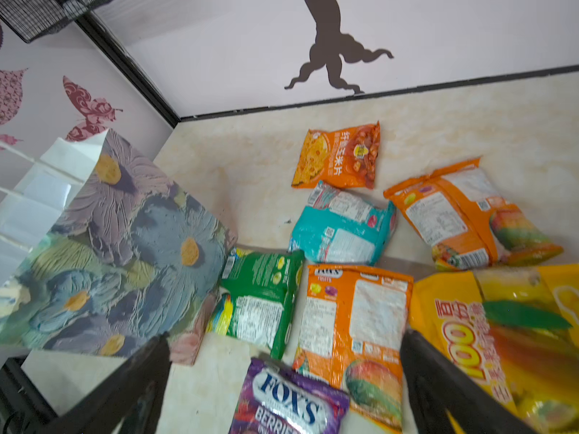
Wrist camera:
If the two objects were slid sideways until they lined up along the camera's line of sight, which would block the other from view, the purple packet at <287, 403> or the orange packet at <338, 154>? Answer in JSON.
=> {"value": "the purple packet"}
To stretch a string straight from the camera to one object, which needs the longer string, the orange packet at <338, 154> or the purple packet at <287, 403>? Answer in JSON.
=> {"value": "the orange packet"}
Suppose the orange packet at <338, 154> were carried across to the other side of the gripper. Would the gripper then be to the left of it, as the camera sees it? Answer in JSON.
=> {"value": "no"}
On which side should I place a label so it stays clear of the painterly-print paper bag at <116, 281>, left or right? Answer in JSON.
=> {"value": "right"}
